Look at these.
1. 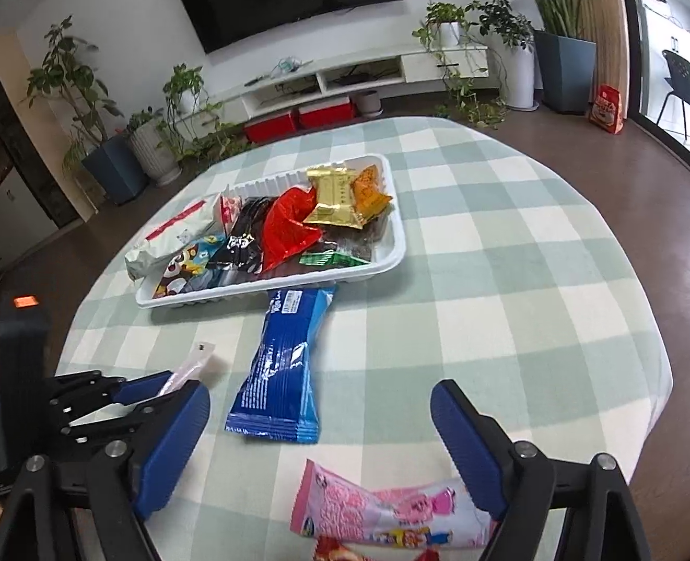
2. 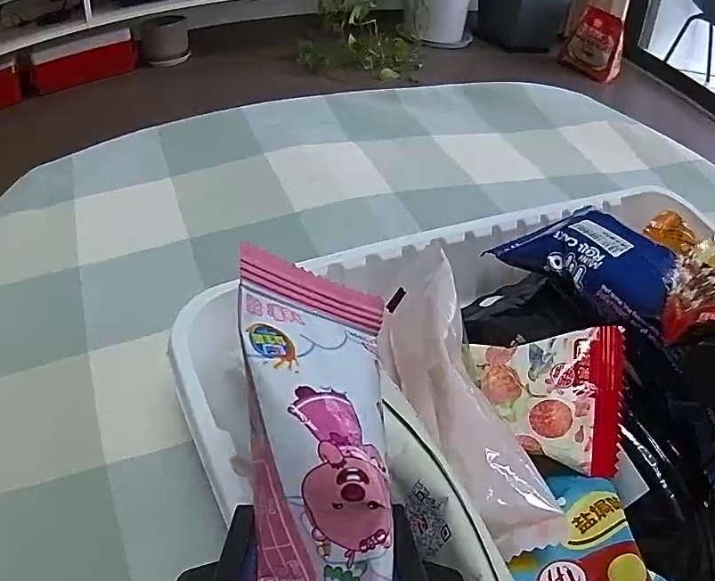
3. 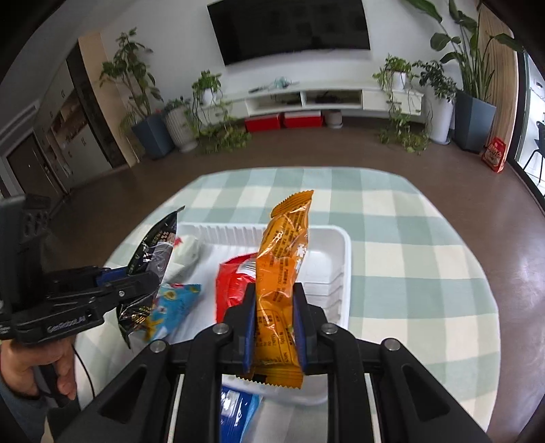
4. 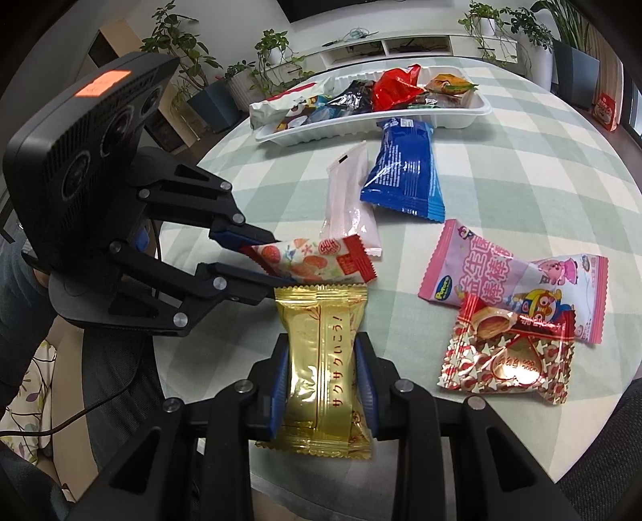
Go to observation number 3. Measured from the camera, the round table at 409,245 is 23.8 centimeters away.
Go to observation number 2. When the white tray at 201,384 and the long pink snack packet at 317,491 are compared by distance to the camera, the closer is the long pink snack packet.
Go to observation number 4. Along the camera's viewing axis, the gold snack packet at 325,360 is 9.2 centimeters out.
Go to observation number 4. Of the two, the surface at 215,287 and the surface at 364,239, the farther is the surface at 364,239.
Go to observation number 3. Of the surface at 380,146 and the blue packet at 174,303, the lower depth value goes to the blue packet at 174,303.
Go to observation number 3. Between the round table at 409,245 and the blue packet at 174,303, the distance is 30.4 centimeters.
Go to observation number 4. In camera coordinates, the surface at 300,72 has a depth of 145.2 centimeters.
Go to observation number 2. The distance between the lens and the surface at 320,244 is 26.9 centimeters.
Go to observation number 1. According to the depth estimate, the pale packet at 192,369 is 21.6 centimeters from the camera.
